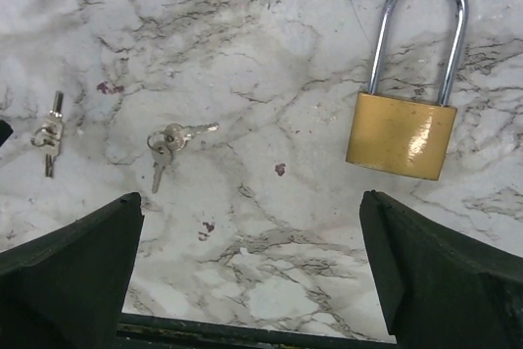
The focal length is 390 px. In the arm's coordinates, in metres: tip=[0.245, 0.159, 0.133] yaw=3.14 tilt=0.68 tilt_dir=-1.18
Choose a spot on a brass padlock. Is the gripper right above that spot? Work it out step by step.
Brass padlock: at (401, 142)
Going straight down, the gripper lands at: (313, 138)
Gap right in the image: about 0.056 m
Gap up in the image: about 0.003 m
Image right, in the arm's axes = (cos(yaw), sin(yaw)) = (cos(3.14), sin(3.14)) = (-1.000, 0.002)
Image up, in the arm's axes = (-sin(yaw), cos(yaw)) = (-0.002, -1.000)
Move = gap right * image right + gap up * image up = 0.056 * (-1.000, 0.002) + 0.003 * (-0.002, -1.000) = (-0.056, -0.003) m
New position = tip + move = (0.245, 0.159) + (-0.056, -0.003) = (0.189, 0.156) m
Distance to move = sqrt((-0.056)^2 + (-0.003)^2) = 0.056 m
Lined up (within 0.02 m)? 0.056 >= 0.02, so no
